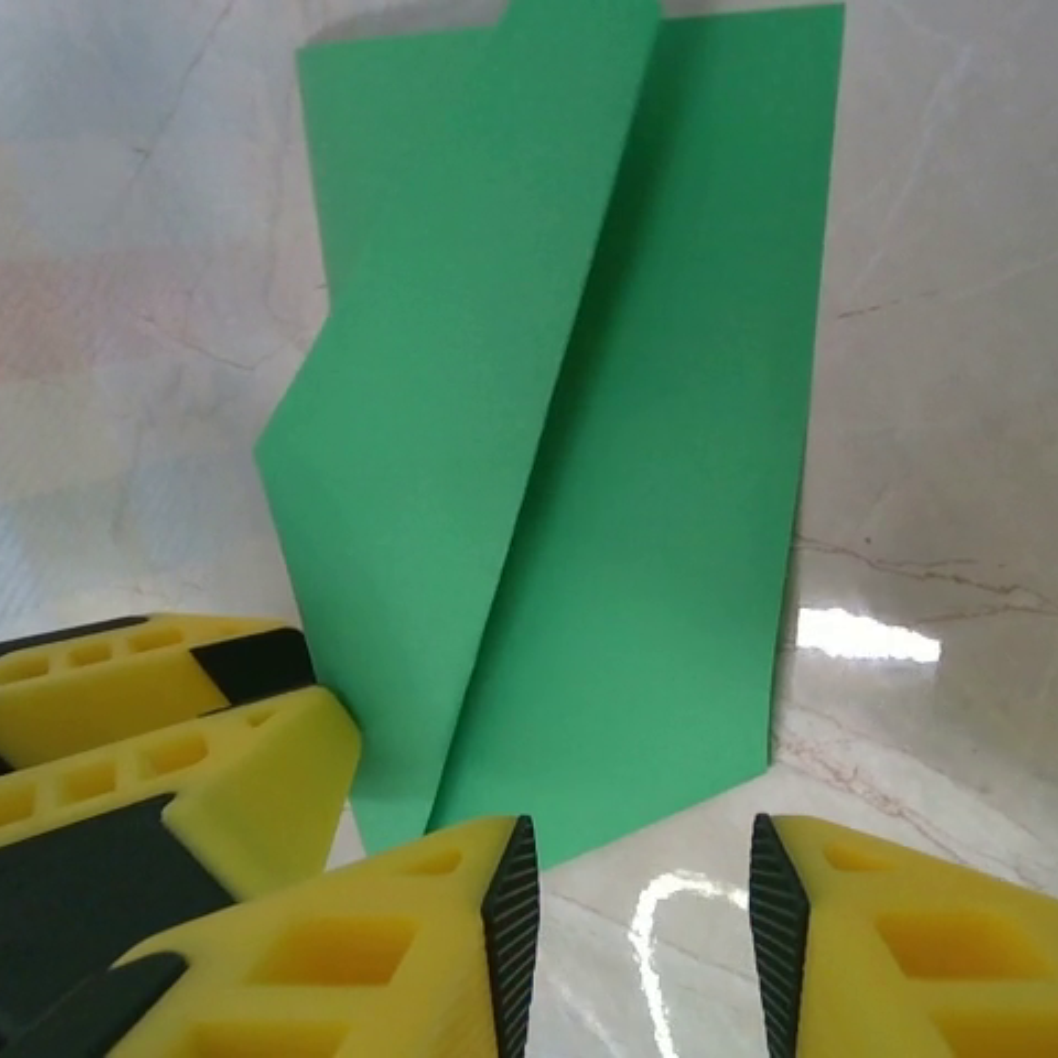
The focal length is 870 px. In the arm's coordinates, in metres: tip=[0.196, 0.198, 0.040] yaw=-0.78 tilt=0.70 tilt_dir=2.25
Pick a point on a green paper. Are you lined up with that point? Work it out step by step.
Green paper: pixel (397, 450)
Spot straight below the gripper: (799, 721)
Gap right in the image: about -0.057 m
Gap up in the image: about 0.032 m
Image right, in the arm's axes = (cos(yaw), sin(yaw)) = (cos(-0.78), sin(-0.78)) = (0.711, -0.703)
Image up, in the arm's axes = (-sin(yaw), cos(yaw)) = (0.703, 0.711)
Move = gap right * image right + gap up * image up = -0.057 * (0.711, -0.703) + 0.032 * (0.703, 0.711) = (-0.018, 0.063) m
Goal = tip + move = (0.196, 0.198) + (-0.018, 0.063) = (0.178, 0.261) m
Length of the move = sqrt((-0.018)^2 + 0.063^2) = 0.066 m
Lined up (within 0.02 m)? 0.066 >= 0.02, so no
